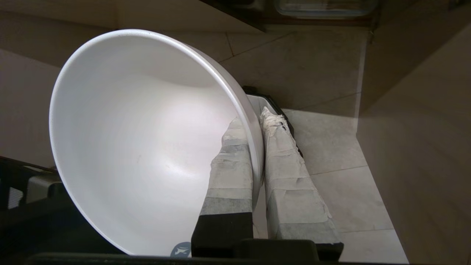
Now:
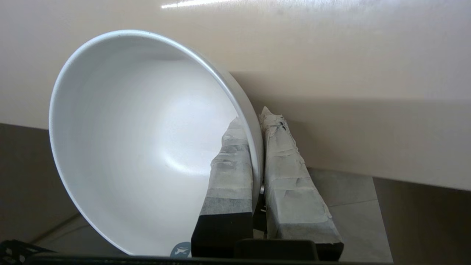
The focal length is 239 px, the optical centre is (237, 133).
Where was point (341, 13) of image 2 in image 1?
out of view
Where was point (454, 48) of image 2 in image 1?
out of view
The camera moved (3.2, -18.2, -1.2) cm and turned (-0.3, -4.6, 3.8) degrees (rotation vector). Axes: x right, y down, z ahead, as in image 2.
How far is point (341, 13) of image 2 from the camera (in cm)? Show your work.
Match in image 1: out of view, so can't triangulate
Estimated depth ≈ 15.1 cm
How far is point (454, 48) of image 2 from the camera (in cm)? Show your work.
Match in image 1: out of view, so can't triangulate
Estimated depth ≈ 12.9 cm
